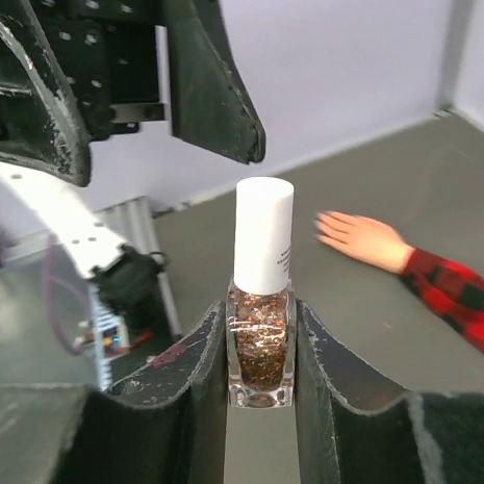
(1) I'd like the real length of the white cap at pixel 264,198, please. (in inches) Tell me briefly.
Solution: Around 1.3 inches long.
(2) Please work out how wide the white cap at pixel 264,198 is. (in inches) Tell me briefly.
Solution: Around 0.6 inches, I'd say.
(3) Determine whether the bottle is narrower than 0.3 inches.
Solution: no
